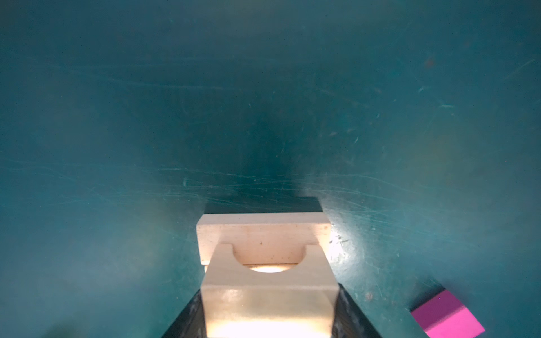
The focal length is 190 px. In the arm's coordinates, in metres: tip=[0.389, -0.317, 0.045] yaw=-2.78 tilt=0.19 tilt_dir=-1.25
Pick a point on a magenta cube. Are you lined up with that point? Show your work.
Magenta cube: at (444, 318)
Where the gripper would land: (265, 296)
Error right in the picture ≈ 0.120 m
Error up in the picture ≈ -0.038 m
Picture right, in the arm's axes = (cos(yaw), sin(yaw)) = (cos(-2.78), sin(-2.78)) = (-0.935, -0.354)
Picture up, in the arm's axes = (-sin(yaw), cos(yaw)) = (0.354, -0.935)
Move = error right × picture right + error up × picture up = 0.120 × (-0.935, -0.354) + (-0.038) × (0.354, -0.935) = (-0.126, -0.007) m
Goal = tip + move = (0.389, -0.317) + (-0.126, -0.007) = (0.263, -0.324) m
Distance to move = √((-0.126)² + (-0.007)²) = 0.126 m
Lined up (within 0.02 m)? 0.126 ≥ 0.02, so no
